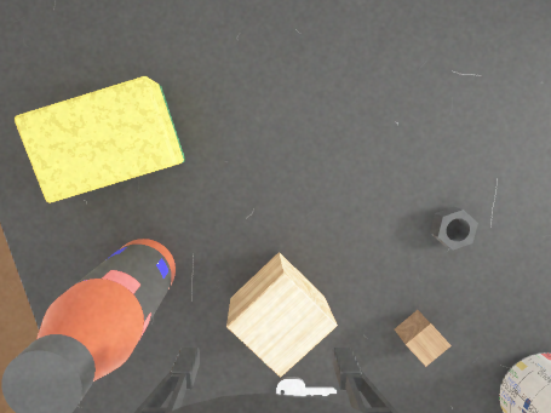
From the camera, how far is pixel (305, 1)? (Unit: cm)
26.7 centimetres
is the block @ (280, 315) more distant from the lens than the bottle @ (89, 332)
yep
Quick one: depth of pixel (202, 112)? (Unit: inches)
10.8 inches
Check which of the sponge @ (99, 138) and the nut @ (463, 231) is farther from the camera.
the nut
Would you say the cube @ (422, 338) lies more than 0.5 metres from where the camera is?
nope
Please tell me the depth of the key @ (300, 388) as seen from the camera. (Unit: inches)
12.2 inches
